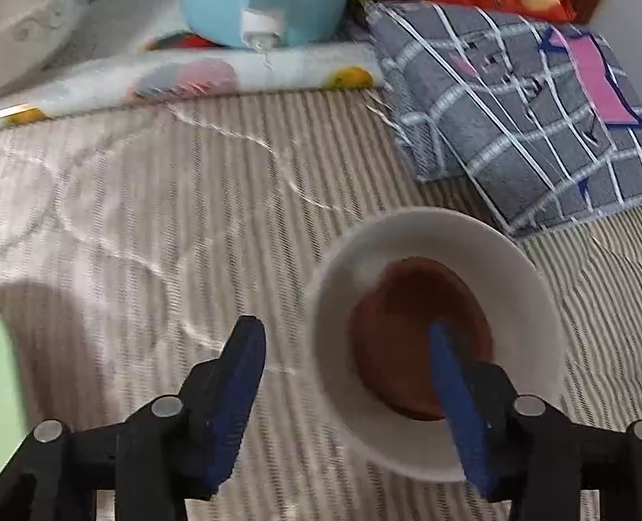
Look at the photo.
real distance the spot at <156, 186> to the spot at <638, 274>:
36.9 cm
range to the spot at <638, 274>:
27.2 cm
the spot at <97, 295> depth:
20.4 cm
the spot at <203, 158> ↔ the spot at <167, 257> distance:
7.2 cm
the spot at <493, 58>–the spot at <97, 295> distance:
30.8 cm
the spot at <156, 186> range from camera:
24.0 cm
